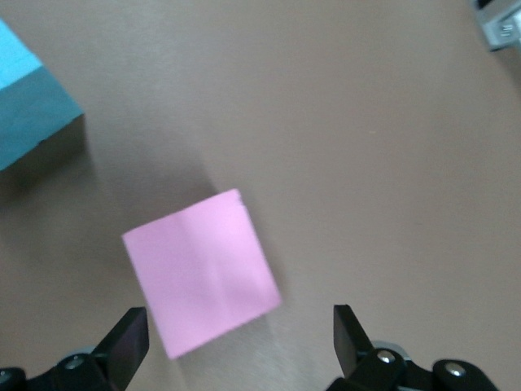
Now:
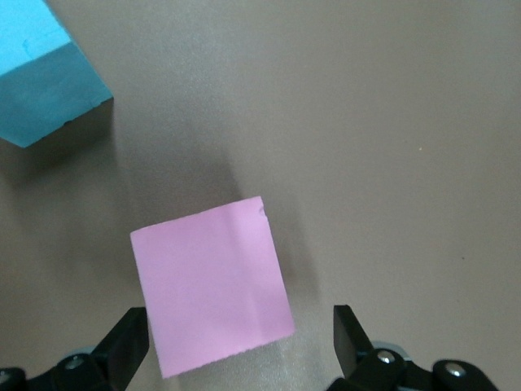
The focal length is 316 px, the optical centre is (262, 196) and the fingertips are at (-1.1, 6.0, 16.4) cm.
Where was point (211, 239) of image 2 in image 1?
[198, 230]
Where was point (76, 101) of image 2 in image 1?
[49, 120]
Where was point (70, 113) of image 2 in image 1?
[44, 133]
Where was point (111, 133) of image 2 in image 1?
[85, 148]
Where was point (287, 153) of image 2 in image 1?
[255, 148]
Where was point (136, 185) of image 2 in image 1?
[117, 193]
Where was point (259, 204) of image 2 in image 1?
[237, 195]
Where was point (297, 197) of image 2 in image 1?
[269, 187]
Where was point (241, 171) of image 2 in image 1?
[214, 170]
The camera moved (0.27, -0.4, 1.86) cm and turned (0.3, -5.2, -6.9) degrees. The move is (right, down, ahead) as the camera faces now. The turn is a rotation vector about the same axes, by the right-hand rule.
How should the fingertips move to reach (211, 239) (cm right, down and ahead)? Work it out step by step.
In image 1: (198, 230)
Lens distortion: small
With the camera's turn undone = (198, 230) rotated by (-0.3, 5.2, 6.9) degrees = (224, 225)
Parallax in y = 225 − 239 = -14 px
Pixels from centre = 225 − 196 = 29 px
Depth = (focal length × move down − pixels from centre × move ahead) ÷ parallax = (316 × (-0.4) − 29 × 1.86) ÷ (-14) = (-126.4 − 53.94) ÷ (-14) = -180.34 ÷ (-14) = 12.9 cm
Right of the camera = (x − centre x) × depth ÷ focal length = (211 − 262) × 12.9 ÷ 316 = -2.1 cm
Down from the camera = (y − centre y) × depth ÷ focal length = (239 − 196) × 12.9 ÷ 316 = 1.8 cm
Offset = (right, down, depth) − fingertips = (-2.1, 1.8, 12.9) − (-1.1, 6.0, 16.4) = (-1.0, -4.2, -3.5) cm
If I closed now, would that point be between the fingertips? no
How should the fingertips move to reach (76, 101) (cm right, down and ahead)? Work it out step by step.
In image 1: (49, 120)
Lens distortion: small
With the camera's turn undone = (49, 120) rotated by (-0.3, 5.2, 6.9) degrees = (98, 104)
Parallax in x = 98 − 76 = 22 px
Pixels from centre = 98 − 262 = -164 px
Depth = (focal length × move right − pixels from centre × move ahead) ÷ parallax = (316 × 0.27 − (-164) × 1.86) ÷ 22 = (85.32 − (-305.04)) ÷ 22 = 390.36 ÷ 22 = 17.7 cm
Right of the camera = (x − centre x) × depth ÷ focal length = (76 − 262) × 17.7 ÷ 316 = -10.4 cm
Down from the camera = (y − centre y) × depth ÷ focal length = (101 − 196) × 17.7 ÷ 316 = -5.3 cm
Offset = (right, down, depth) − fingertips = (-10.4, -5.3, 17.7) − (-1.1, 6.0, 16.4) = (-9.3, -11.3, 1.3) cm
If I closed now, would that point be between the fingertips? no
